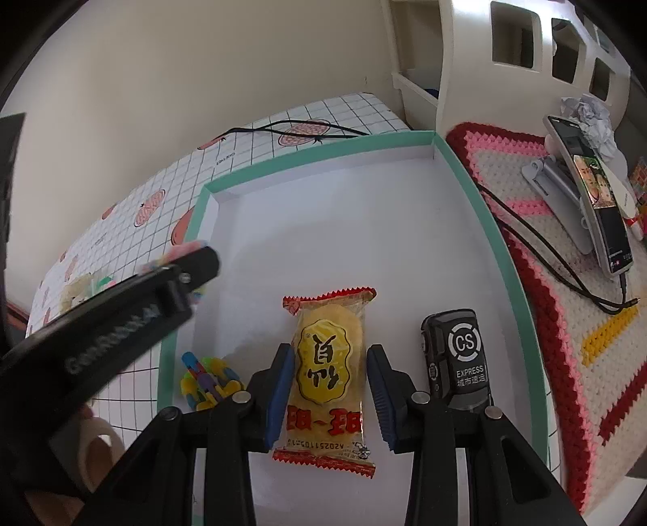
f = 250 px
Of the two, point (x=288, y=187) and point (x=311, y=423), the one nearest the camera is point (x=311, y=423).
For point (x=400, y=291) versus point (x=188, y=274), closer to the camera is point (x=188, y=274).
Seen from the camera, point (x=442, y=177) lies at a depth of 18.4 centimetres.
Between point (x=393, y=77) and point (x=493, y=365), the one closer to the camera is point (x=493, y=365).
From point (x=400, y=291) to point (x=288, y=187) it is 14.1 centimetres.
